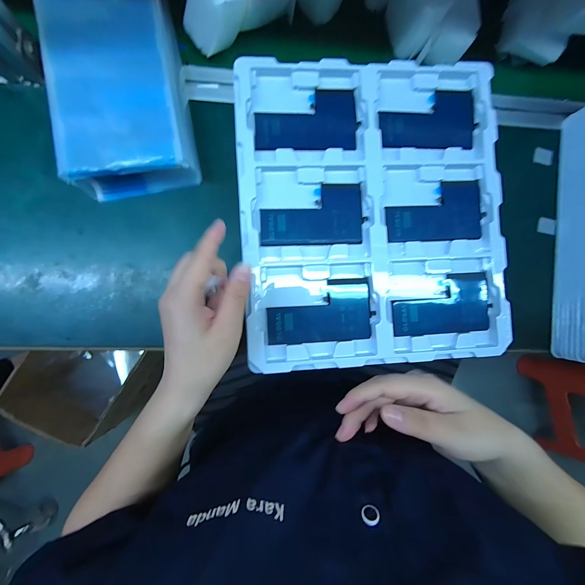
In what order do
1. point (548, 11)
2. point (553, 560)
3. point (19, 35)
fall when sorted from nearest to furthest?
point (553, 560)
point (19, 35)
point (548, 11)

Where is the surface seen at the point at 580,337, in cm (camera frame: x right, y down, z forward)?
(34.7, 5.4, 32.5)

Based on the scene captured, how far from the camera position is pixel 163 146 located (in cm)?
28.4

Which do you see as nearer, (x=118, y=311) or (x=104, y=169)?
(x=104, y=169)

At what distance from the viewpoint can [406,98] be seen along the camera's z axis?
29.8cm

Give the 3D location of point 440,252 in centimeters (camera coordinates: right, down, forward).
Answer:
(16.2, -4.3, 29.5)

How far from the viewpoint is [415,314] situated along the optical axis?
290mm

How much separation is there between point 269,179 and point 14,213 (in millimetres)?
290

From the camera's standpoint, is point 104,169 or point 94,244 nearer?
point 104,169

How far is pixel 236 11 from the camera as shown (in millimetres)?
282

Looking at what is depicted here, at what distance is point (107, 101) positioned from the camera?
28.0 cm

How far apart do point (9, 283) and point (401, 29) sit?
0.54m

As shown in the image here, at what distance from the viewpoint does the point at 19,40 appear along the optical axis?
27.5 cm

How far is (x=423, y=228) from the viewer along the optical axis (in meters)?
0.29

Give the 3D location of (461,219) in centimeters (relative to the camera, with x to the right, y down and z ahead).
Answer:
(18.9, -8.2, 30.1)

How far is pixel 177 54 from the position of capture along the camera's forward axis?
12.23 inches

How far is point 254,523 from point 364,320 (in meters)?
0.19

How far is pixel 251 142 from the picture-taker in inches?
10.84

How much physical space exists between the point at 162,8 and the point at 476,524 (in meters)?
0.57

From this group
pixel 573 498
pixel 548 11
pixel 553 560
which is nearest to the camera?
pixel 553 560

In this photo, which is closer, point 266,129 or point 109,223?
point 266,129

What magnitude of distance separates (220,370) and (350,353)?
134mm

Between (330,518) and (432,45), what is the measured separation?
495 millimetres
